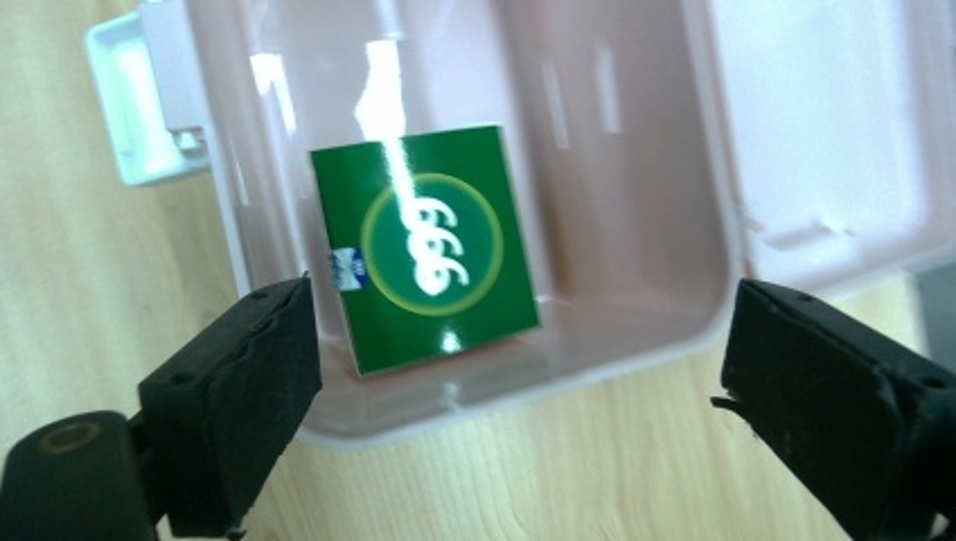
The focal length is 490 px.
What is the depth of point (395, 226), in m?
0.182
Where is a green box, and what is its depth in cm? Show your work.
Location: (429, 264)
Endpoints: (403, 137), (448, 351)
Size in the image = √((448 - 403)² + (351 - 137)²) = 219 px
Physical size ≈ 8.2 cm
Depth = focal length · physical size / size in the image = 490 · 8.2 / 219 = 18.3 cm
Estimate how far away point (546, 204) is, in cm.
27.6
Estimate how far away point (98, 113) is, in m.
0.224
